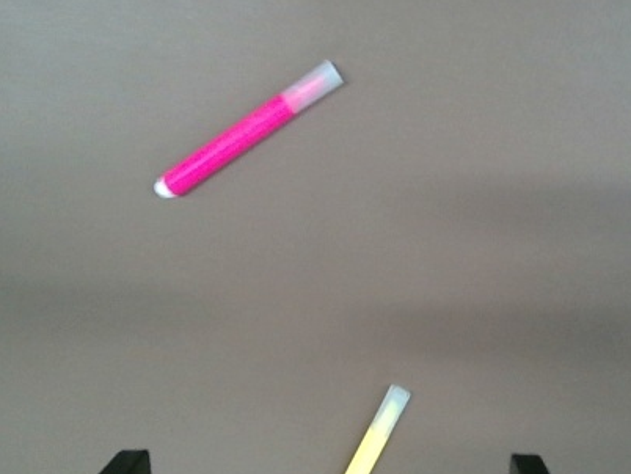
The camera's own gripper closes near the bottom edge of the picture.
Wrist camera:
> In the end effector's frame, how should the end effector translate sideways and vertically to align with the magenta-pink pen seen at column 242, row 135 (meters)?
To line the gripper up with the magenta-pink pen seen at column 242, row 135 in its own frame, it should move 0.071 m to the left and 0.103 m up.
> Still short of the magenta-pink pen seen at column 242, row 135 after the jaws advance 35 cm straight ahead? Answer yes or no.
No
